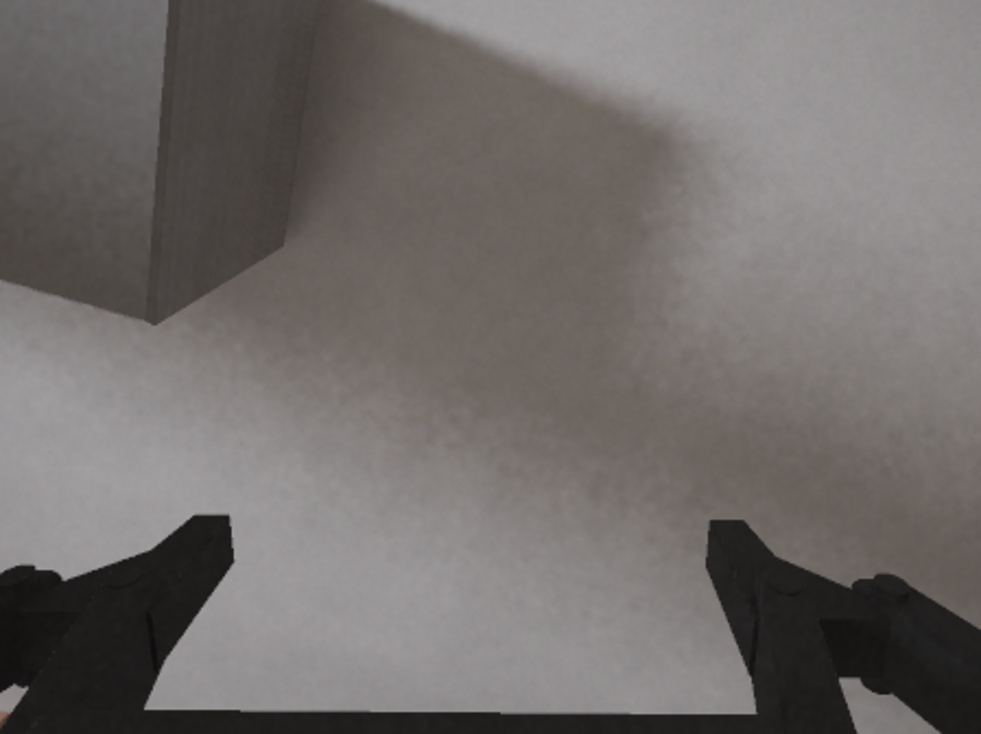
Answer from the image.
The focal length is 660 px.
Operator: Exercise: find the lateral displacement from the fingertips to the surface at (x=188, y=12).
A) left by 2 inches
B) right by 2 inches
Robot: A
Operator: Checking alignment with the block at (x=105, y=99): does the arm go left or right?
A) left
B) right
Robot: A
Operator: After a 1.4 inches push forward along its pointing axis, is the end effector still shy of the surface at (x=188, y=12)?
A) Yes
B) No
Robot: B
